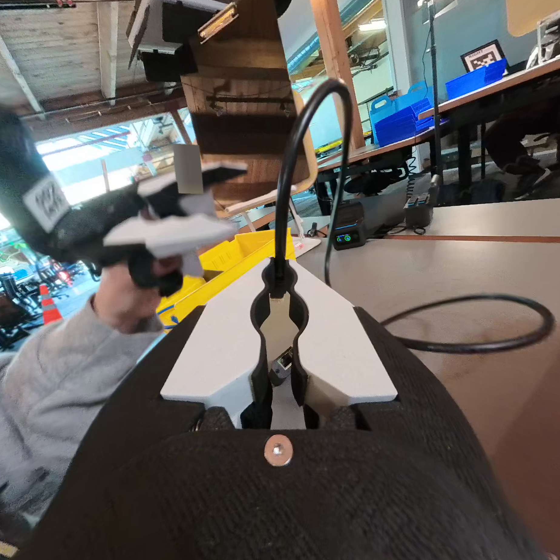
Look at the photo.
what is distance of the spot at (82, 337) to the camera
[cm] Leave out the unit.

23.8

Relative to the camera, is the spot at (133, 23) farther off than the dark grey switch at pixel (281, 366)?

yes

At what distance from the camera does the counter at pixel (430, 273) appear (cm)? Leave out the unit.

38.0

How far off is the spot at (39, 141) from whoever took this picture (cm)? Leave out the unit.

462.9

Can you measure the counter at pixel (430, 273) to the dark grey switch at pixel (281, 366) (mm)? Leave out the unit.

280

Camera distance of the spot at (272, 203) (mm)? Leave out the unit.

1572

